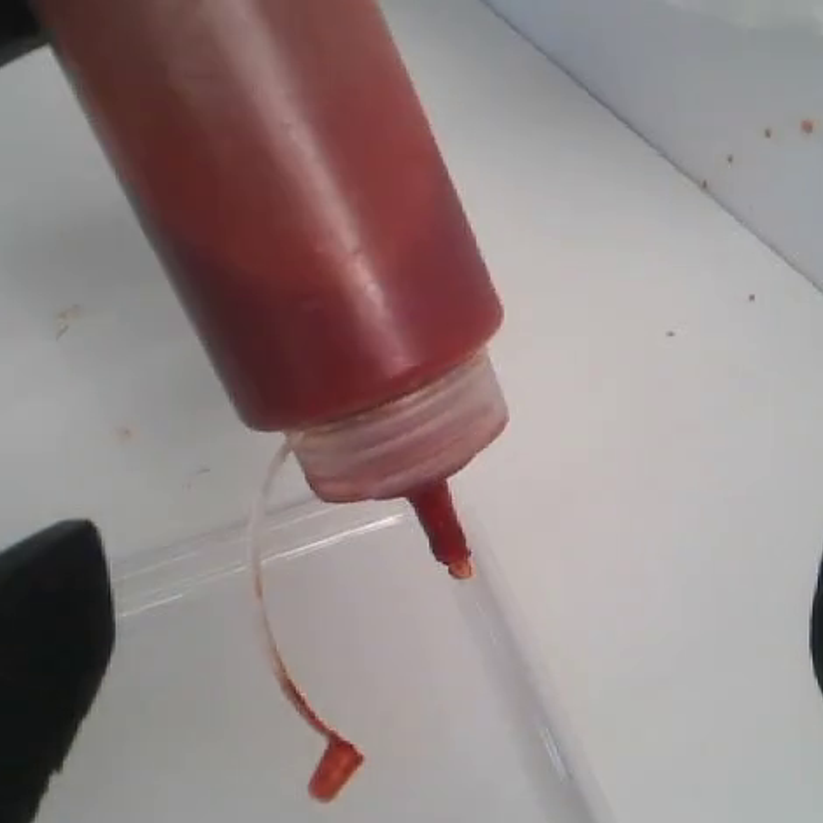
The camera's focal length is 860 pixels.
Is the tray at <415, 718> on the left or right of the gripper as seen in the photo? left
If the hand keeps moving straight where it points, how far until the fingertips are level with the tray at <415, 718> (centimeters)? 15.0 cm
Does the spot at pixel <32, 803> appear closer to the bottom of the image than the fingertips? yes
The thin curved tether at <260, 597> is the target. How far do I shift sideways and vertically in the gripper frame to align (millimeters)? 72 mm to the left and 120 mm down
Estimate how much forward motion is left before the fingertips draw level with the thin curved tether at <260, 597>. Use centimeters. 18.3 cm
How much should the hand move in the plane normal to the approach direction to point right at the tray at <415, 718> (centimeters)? 1.1 cm to the left and 14.9 cm down
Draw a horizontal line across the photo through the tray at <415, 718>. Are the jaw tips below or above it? above
